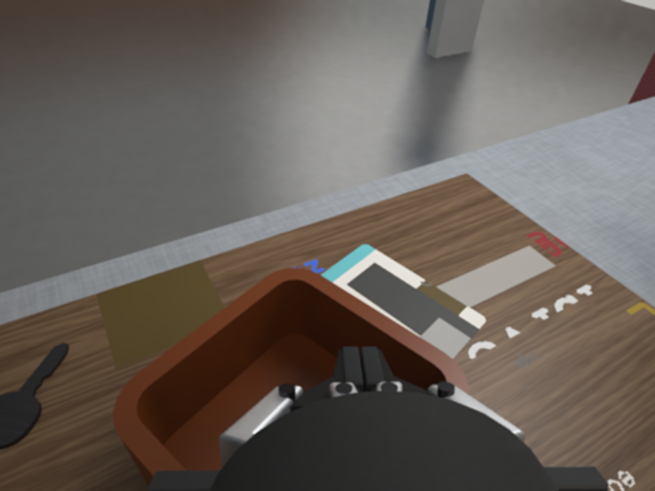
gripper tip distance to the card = 0.110 m
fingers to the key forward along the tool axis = 0.040 m
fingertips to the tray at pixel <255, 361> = 0.081 m
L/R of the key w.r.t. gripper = left
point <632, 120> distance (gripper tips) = 0.439 m
